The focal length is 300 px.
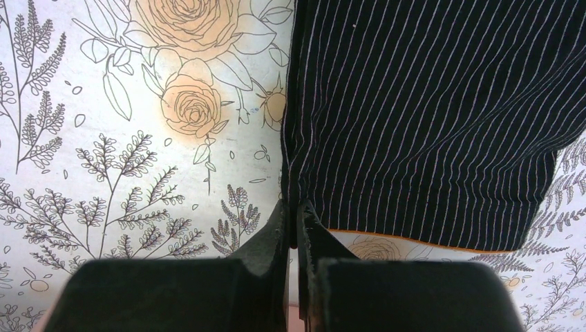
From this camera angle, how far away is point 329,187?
159mm

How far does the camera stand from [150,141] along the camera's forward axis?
0.14 metres

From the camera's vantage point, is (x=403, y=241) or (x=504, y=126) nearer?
(x=504, y=126)

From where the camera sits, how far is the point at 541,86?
143mm

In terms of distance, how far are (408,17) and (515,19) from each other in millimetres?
50

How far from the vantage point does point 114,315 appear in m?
0.03

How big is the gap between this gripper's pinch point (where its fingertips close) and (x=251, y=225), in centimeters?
3.3

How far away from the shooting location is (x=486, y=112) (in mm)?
147

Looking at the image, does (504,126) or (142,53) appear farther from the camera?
(504,126)

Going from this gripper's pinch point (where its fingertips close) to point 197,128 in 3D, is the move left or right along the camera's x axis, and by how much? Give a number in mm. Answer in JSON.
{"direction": "left", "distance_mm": 45}

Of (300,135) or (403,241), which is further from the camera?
(403,241)

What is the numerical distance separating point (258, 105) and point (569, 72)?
0.486ft

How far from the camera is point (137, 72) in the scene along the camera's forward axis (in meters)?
0.12

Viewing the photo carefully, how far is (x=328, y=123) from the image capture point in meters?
0.14

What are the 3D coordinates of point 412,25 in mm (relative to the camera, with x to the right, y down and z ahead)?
(50, -61, 126)

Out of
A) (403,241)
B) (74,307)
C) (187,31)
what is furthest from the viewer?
(403,241)

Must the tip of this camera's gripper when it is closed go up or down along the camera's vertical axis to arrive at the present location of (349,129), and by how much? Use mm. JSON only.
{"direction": "up", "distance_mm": 38}

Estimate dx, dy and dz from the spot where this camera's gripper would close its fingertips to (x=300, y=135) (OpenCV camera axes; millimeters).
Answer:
(3, -34, -9)

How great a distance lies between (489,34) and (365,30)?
0.186ft

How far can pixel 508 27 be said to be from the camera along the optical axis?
0.13 m

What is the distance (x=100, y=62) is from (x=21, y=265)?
0.405ft

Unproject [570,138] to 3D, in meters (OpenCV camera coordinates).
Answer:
(0.149, -0.017, 0.160)

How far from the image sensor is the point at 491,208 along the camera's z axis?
17.3 centimetres

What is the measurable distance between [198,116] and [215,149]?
1.7 cm

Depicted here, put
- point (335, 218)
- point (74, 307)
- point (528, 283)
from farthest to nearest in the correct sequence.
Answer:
1. point (528, 283)
2. point (335, 218)
3. point (74, 307)

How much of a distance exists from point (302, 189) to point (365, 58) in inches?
2.67

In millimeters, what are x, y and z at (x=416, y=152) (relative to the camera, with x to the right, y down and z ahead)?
(62, -9, 155)
